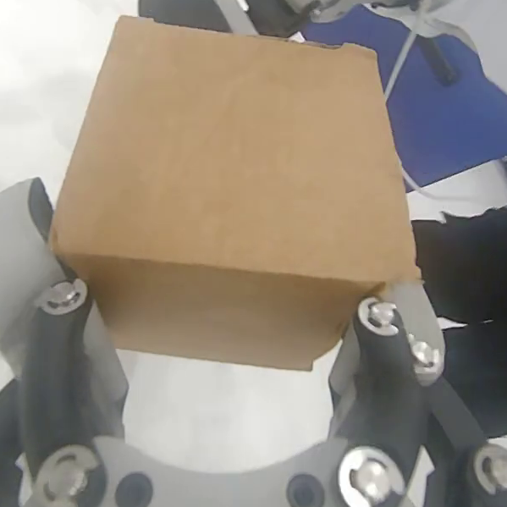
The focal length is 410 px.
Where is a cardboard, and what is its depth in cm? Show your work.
Location: (229, 212)
Edges: (66, 175), (408, 219)
Size in pixels = √((408 - 66)² + (219 - 175)²) = 345 px
Physical size ≈ 8.0 cm
Depth = focal length × physical size / size in pixels = 410 × 8.0 / 345 = 9.5 cm
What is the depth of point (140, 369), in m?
0.23
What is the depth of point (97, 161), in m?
0.10
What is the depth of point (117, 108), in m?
0.10
